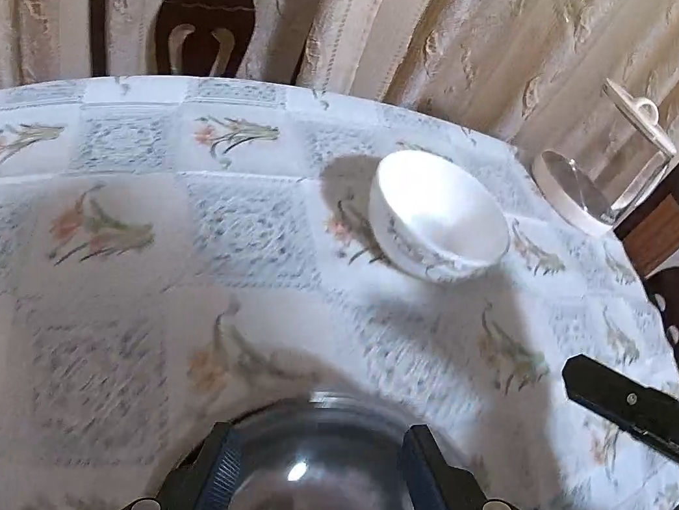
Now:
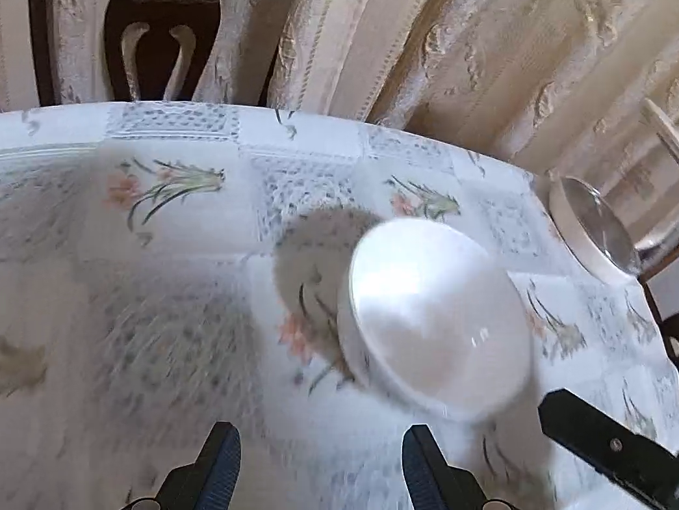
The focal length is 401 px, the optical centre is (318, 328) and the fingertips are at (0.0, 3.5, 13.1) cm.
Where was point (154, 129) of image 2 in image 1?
[223, 96]
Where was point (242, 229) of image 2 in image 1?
[294, 163]
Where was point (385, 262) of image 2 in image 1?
[404, 173]
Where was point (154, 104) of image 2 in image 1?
[222, 80]
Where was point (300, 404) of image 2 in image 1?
[344, 269]
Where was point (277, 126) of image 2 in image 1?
[314, 100]
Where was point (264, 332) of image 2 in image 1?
[315, 224]
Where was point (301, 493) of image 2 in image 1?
[347, 326]
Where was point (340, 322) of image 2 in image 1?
[371, 213]
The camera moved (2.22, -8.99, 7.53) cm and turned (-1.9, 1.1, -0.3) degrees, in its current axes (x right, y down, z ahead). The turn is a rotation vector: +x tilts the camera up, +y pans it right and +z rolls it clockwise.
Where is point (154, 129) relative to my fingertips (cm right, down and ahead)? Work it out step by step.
Same point in image 1: (223, 96)
Lens distortion: too large to triangulate
Estimated depth ≈ 24.8 cm
Right of the camera ≈ -11.9 cm
Down from the camera ≈ -14.5 cm
From the fingertips = (right, down, depth) - fingertips = (-11.9, -14.5, 24.8) - (0.0, 3.5, 13.1) = (-11.9, -18.0, 11.7) cm
Between the fingers? no
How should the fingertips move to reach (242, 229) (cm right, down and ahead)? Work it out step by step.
Same point in image 1: (294, 163)
Lens distortion: too large to triangulate
Estimated depth ≈ 24.1 cm
Right of the camera ≈ -4.8 cm
Down from the camera ≈ -6.2 cm
From the fingertips = (right, down, depth) - fingertips = (-4.8, -6.2, 24.1) - (0.0, 3.5, 13.1) = (-4.8, -9.7, 11.0) cm
Between the fingers? no
